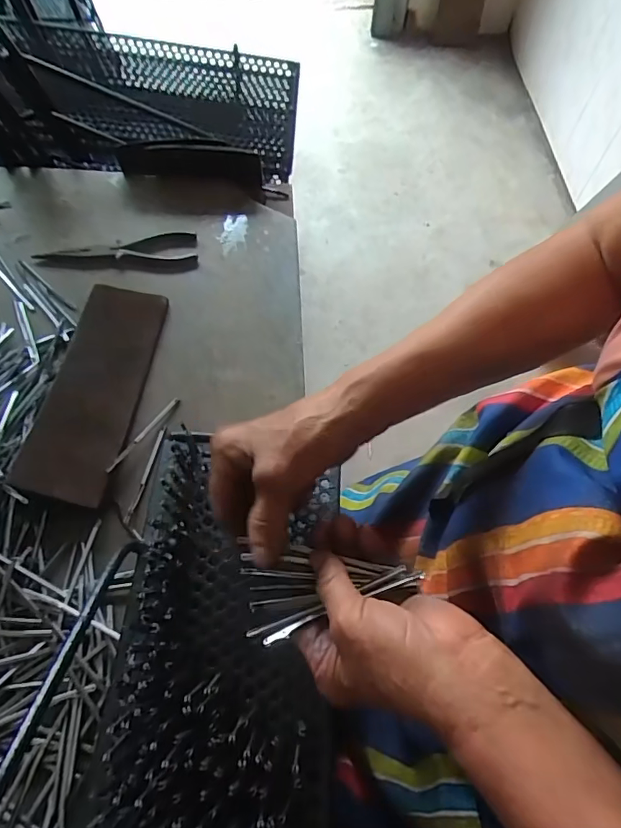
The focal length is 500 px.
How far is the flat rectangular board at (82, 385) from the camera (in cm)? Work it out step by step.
Edges: (140, 292), (51, 499)
Physical span across the line of sight ≈ 23.1 cm
Apparent span = √((140 − 51)² + (499 − 292)²) = 225 px
Depth = focal length × physical span / apparent span = 500 × 23.1 / 225 = 51.3 cm
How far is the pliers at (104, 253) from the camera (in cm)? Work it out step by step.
Edges: (31, 257), (195, 252)
Physical span across the line of sight ≈ 20.0 cm
Apparent span = √((195 − 31)² + (257 − 252)²) = 164 px
Depth = focal length × physical span / apparent span = 500 × 20.0 / 164 = 61.0 cm
